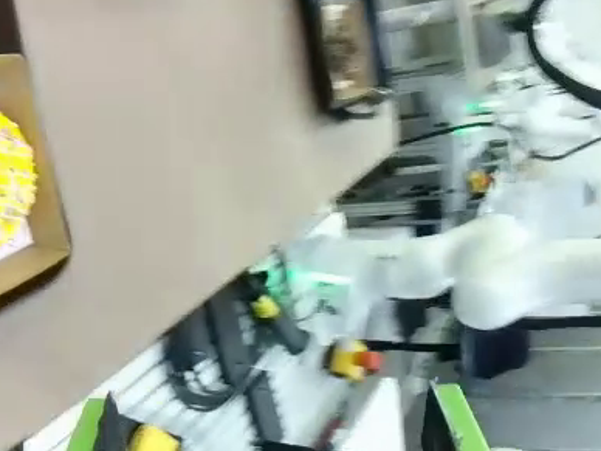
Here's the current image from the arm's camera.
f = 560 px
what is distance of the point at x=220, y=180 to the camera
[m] I'd say 0.586 m.
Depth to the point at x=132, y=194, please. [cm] 47.2 cm, roughly.
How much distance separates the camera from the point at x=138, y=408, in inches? The depth is 25.9 in.
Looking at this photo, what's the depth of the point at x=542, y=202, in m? The point at x=542, y=202 sits about 2.353 m away.
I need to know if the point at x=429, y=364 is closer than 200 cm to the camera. No
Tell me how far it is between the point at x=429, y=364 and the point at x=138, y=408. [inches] roughly 139.8 in
